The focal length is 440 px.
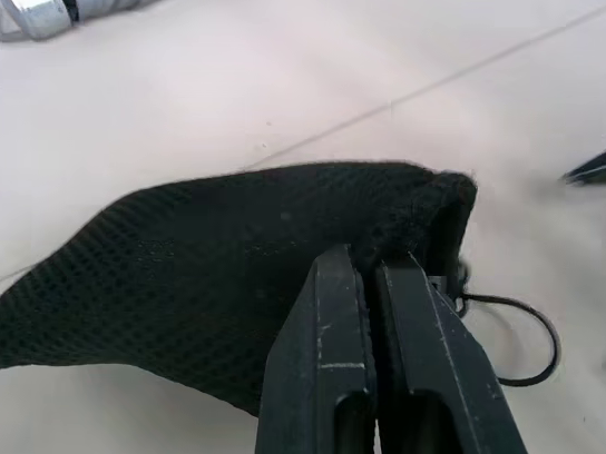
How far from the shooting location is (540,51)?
263 mm

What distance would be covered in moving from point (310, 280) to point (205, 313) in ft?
0.156

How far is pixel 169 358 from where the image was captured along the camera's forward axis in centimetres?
11.0

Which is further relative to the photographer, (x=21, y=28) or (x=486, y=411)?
(x=21, y=28)

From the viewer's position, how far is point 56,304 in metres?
0.126

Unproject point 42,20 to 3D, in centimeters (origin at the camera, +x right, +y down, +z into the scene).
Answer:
(-14.9, -11.8, 25.1)

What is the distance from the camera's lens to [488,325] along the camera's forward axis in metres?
0.159

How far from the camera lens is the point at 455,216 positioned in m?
0.104

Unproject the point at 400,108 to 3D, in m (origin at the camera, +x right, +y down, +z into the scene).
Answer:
(0.051, -0.062, 0.227)

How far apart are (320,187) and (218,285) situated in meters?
0.038

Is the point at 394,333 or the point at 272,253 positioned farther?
the point at 272,253

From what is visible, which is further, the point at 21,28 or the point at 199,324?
the point at 21,28

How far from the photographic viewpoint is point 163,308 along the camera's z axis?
0.382ft

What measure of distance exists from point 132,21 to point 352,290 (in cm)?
26.9

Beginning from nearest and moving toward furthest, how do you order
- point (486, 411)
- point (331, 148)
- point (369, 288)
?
point (486, 411) < point (369, 288) < point (331, 148)

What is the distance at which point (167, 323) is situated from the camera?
114mm

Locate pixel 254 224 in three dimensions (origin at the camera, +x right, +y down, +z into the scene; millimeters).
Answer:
(-13, -1, 122)

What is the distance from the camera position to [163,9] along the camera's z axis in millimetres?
278

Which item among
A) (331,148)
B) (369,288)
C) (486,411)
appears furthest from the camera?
(331,148)

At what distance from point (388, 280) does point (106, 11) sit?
0.905 feet

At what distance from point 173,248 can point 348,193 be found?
2.03 inches

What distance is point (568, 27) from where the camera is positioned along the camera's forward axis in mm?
282

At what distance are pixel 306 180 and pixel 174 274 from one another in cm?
4.5
